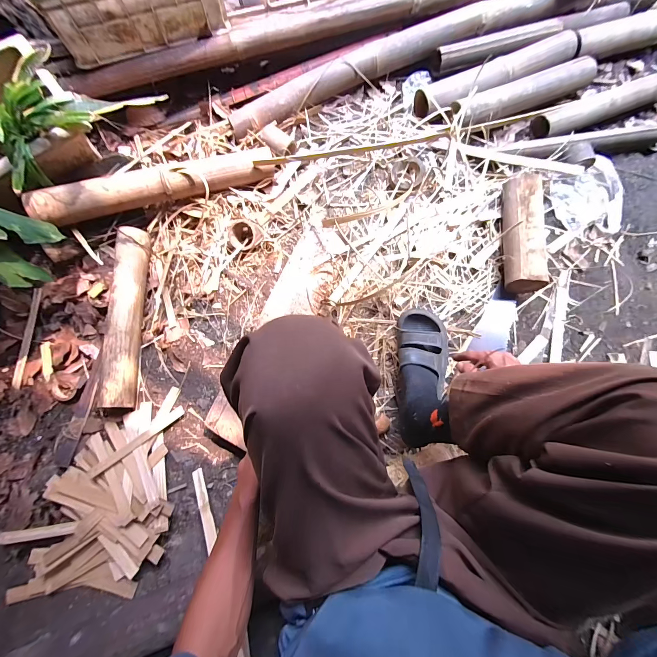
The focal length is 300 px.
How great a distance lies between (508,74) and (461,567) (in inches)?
43.11

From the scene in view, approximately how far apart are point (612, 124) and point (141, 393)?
143.7 cm

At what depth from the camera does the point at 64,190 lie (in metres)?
0.66

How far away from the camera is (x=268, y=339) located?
219 mm

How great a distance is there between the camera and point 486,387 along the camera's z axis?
1.273 feet

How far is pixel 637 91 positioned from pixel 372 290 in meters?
0.86

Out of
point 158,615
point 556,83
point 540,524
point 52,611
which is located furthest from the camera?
point 556,83

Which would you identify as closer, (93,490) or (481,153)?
(93,490)

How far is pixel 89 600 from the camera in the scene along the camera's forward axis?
0.65m

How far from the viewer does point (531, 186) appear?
71.4 cm

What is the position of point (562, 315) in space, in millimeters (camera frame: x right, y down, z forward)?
(558, -31, 710)

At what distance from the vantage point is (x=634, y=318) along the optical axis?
71.3 cm

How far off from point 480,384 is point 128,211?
0.91 m

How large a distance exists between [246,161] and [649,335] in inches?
41.94

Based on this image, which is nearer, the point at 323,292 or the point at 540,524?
the point at 540,524

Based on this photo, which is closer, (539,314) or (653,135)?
(539,314)

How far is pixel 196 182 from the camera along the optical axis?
2.410 feet

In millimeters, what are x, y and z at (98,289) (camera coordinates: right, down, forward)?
(-604, -102, 782)

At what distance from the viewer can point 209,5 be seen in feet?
2.37

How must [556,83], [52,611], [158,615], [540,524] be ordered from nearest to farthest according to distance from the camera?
1. [540,524]
2. [158,615]
3. [52,611]
4. [556,83]

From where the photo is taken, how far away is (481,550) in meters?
0.35

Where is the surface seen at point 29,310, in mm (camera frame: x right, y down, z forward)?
(-802, -48, 797)

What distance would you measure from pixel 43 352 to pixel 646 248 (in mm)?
1565
